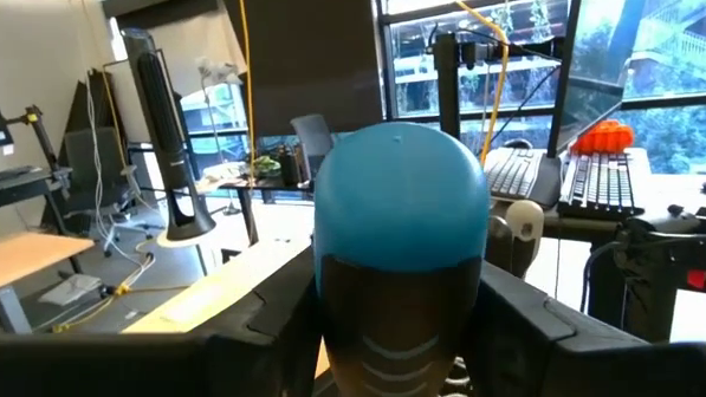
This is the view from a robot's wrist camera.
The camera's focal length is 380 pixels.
How far back from the lens is the spot at pixel (x=380, y=71)? 3.25 m.
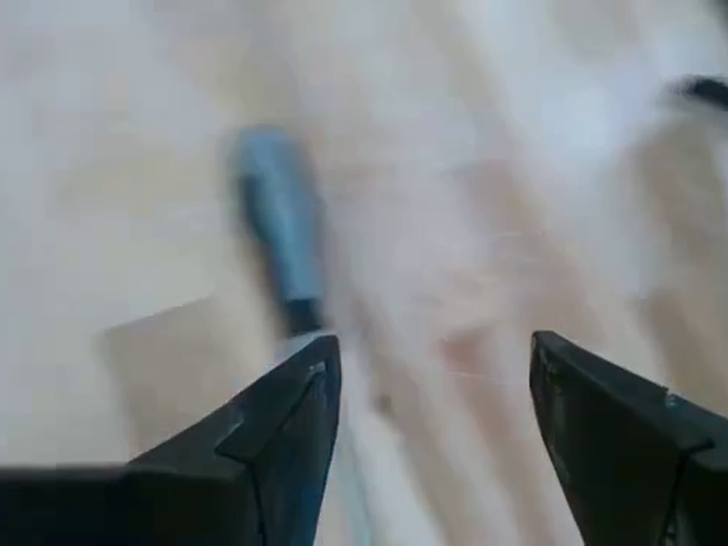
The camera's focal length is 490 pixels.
How far back from the lens is the spot at pixel (x=552, y=65)? 0.32 m.
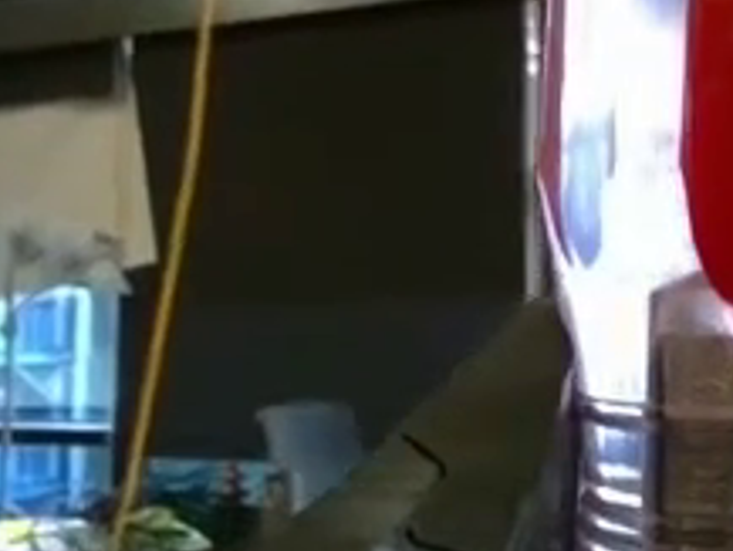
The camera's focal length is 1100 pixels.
How far back from the lens is the spot at pixel (x=352, y=424)? 3.19 m.
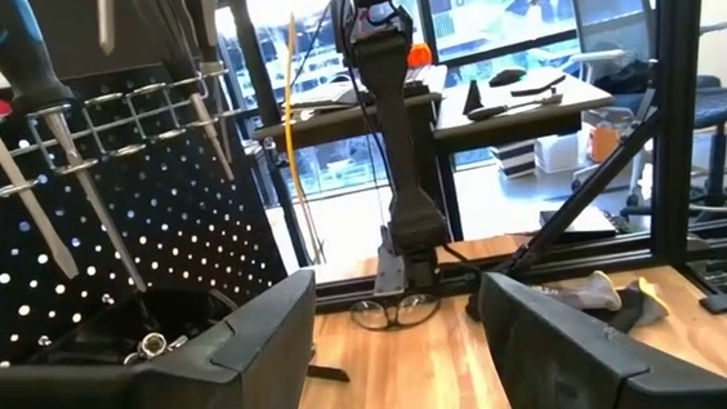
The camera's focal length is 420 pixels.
How far back from the lens is the spot at pixel (x=511, y=221)? 2.47 m.
